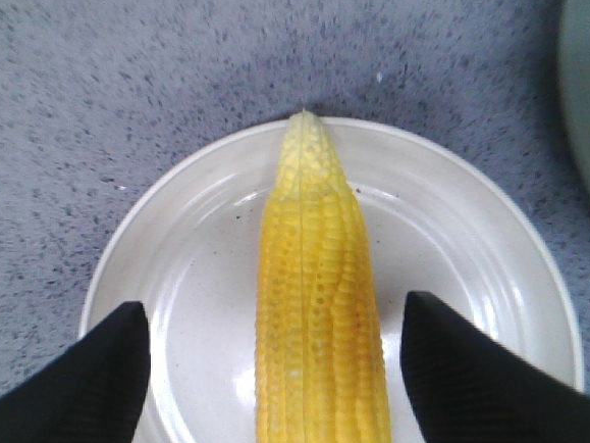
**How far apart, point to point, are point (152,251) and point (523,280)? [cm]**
I'd say 15.6 cm.

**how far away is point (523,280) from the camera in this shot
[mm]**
It's about 210 mm away.

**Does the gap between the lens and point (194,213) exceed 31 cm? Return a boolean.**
false

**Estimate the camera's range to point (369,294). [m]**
Approximately 0.186 m.

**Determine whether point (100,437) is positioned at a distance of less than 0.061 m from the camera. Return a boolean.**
false

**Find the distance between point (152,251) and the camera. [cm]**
It's about 22.1 cm away.

